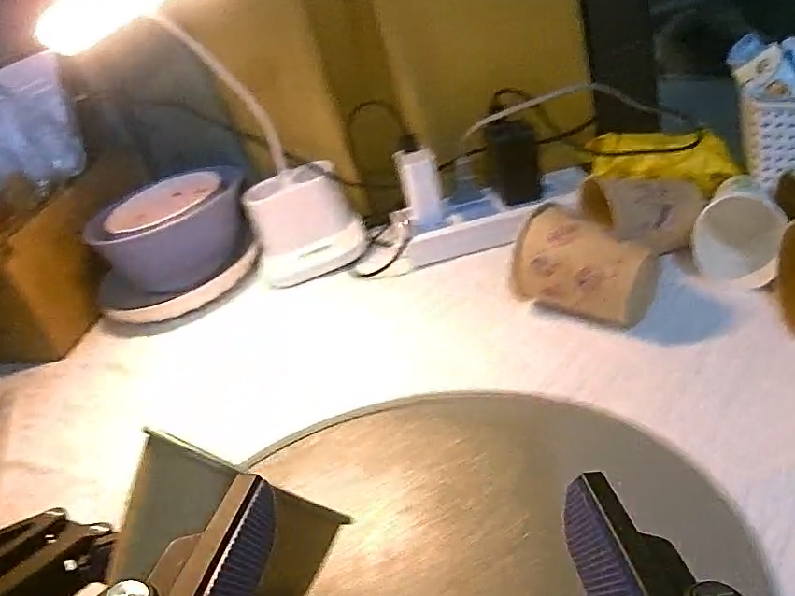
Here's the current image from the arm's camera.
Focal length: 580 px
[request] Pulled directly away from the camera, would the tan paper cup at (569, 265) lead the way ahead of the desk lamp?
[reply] no
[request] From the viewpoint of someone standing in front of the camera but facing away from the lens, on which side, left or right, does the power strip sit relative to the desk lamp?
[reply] right
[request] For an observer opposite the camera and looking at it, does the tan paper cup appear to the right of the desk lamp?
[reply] no
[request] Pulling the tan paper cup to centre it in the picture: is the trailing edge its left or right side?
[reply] right
